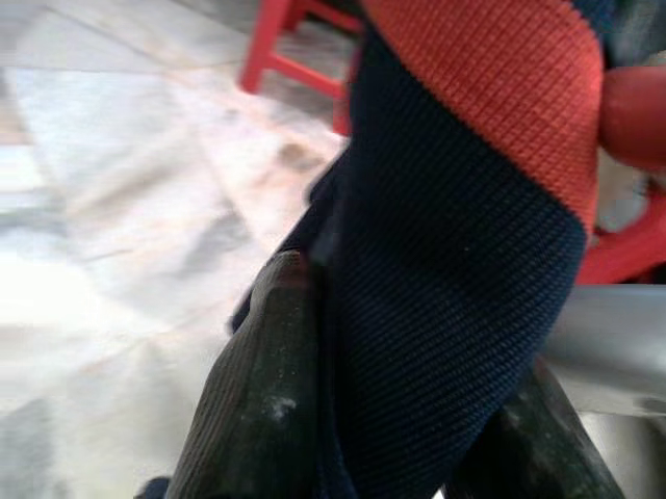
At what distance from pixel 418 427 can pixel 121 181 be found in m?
0.949

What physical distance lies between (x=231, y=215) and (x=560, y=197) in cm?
91.5

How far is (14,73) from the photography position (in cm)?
90.5

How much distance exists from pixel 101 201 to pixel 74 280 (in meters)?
0.175

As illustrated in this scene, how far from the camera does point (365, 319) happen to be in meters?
0.062

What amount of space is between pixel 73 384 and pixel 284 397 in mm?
781

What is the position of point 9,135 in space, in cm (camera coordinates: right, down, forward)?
(-66.8, -22.6, 84.5)

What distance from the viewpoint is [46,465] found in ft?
2.030

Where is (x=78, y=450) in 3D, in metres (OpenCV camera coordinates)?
(-0.400, 0.316, 0.639)

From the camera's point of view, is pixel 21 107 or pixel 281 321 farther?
pixel 21 107

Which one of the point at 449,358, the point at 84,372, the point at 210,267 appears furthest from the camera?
the point at 210,267

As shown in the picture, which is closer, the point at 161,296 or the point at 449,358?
the point at 449,358

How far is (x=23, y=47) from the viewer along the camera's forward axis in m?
0.939

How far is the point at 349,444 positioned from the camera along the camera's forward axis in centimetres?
6.0

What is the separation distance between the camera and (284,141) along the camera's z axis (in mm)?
1080

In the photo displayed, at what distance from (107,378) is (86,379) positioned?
0.101ft

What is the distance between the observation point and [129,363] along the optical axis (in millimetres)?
716

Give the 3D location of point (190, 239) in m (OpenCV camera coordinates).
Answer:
(-0.306, -0.015, 0.870)

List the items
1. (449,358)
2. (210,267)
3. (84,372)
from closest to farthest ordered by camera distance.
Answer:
(449,358)
(84,372)
(210,267)

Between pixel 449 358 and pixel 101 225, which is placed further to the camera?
pixel 101 225

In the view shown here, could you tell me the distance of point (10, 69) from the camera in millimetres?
907

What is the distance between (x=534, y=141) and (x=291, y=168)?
1.021m

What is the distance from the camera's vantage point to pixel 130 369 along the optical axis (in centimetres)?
71.3
